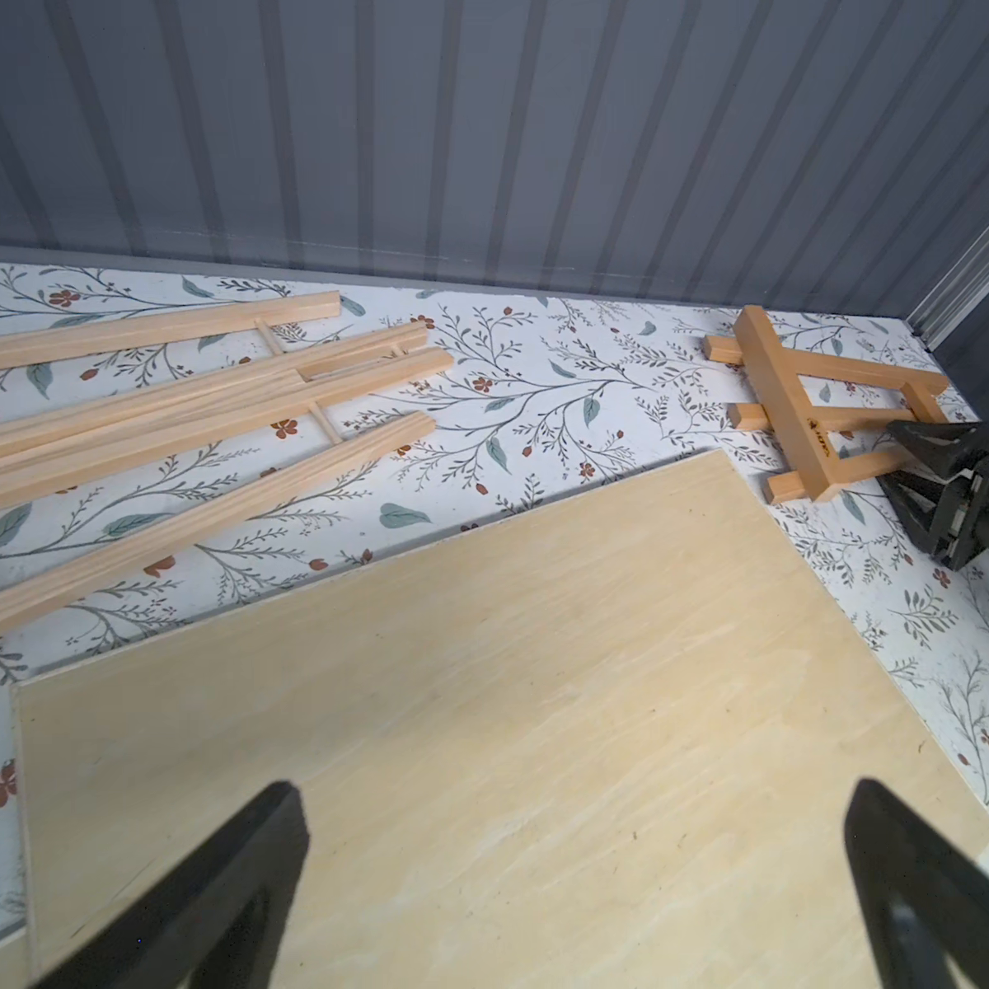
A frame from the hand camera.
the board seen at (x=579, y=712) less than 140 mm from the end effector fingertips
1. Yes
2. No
2.
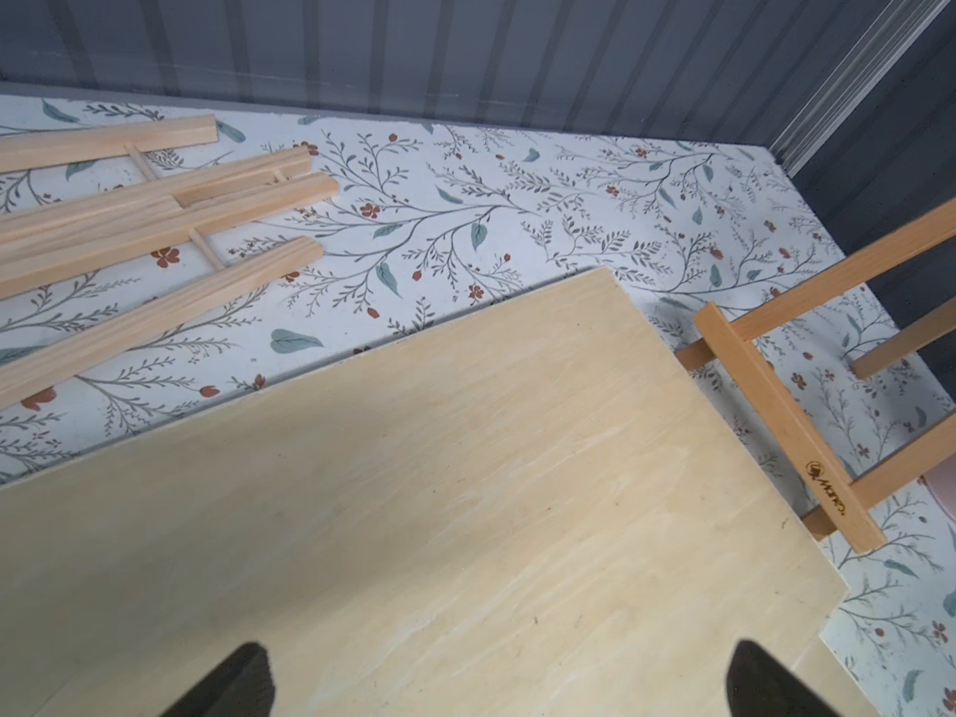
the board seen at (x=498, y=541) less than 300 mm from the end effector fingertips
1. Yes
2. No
1.
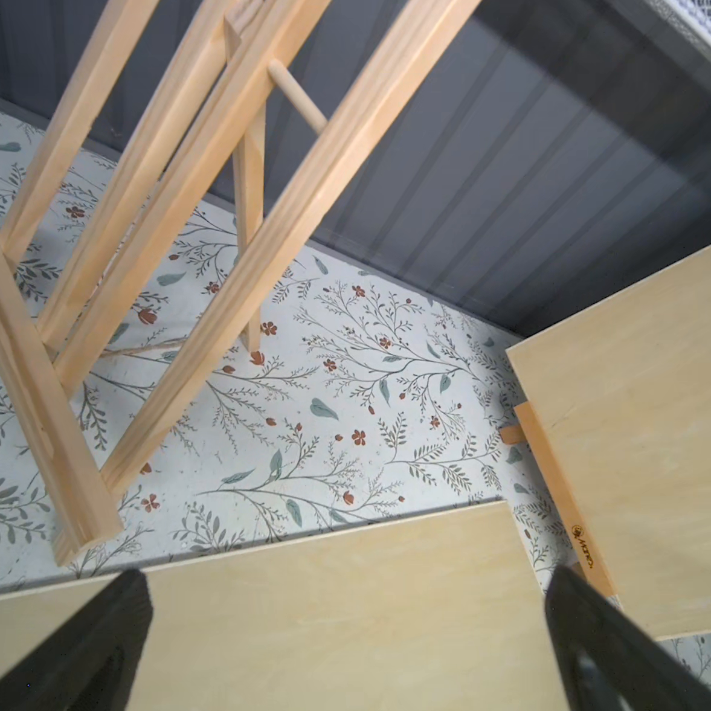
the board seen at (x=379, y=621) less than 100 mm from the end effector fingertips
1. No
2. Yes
1.
